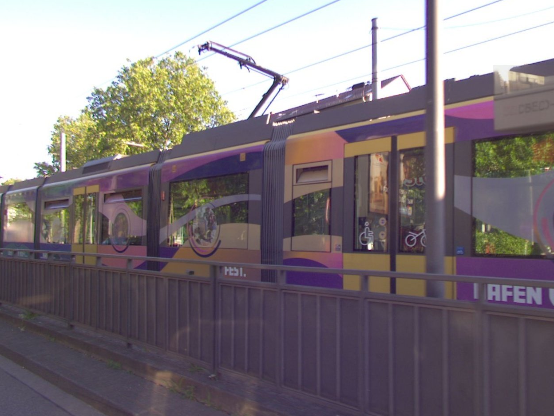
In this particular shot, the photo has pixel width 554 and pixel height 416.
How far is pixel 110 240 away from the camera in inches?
411

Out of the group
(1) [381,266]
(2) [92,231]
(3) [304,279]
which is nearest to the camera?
(1) [381,266]

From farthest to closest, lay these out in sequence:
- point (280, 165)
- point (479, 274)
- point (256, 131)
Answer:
point (256, 131), point (280, 165), point (479, 274)

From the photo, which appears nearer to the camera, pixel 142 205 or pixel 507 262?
pixel 507 262

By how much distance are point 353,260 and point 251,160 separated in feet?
8.24

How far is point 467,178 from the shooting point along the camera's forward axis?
480cm

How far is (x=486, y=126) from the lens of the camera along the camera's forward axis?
472cm

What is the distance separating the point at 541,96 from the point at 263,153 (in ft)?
13.3

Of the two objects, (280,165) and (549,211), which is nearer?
(549,211)

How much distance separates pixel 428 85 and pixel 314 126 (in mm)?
4154

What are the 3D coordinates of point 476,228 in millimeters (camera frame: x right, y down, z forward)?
(2165, 220, 4705)

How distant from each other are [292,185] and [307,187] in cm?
31

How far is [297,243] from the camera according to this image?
6451 millimetres

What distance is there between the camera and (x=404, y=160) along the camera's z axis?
780 centimetres

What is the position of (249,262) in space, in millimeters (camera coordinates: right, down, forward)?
(-442, 857, 7153)

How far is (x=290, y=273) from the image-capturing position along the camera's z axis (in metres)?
6.59

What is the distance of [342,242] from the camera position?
19.6 ft

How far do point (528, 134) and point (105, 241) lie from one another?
29.7 feet

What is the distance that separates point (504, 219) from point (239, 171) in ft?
13.7

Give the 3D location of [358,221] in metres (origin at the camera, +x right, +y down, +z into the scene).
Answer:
(1.24, 0.19, 6.63)

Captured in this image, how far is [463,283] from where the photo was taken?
4748mm

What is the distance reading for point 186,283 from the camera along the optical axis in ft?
27.2
